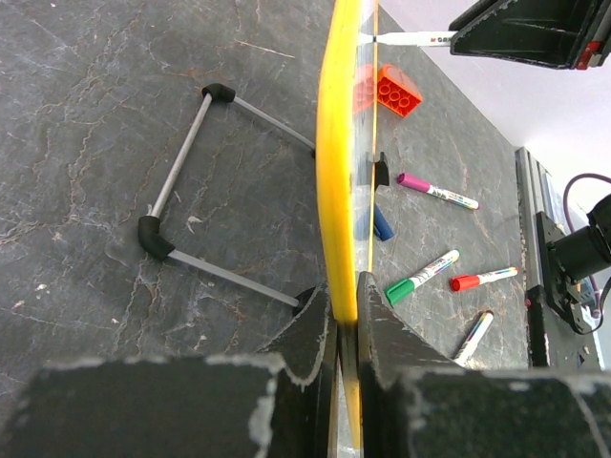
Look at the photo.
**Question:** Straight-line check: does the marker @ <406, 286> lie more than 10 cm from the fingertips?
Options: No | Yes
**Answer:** Yes

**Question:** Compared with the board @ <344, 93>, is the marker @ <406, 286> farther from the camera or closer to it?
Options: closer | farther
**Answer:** farther

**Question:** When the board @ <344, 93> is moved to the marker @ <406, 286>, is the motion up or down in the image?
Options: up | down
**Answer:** down

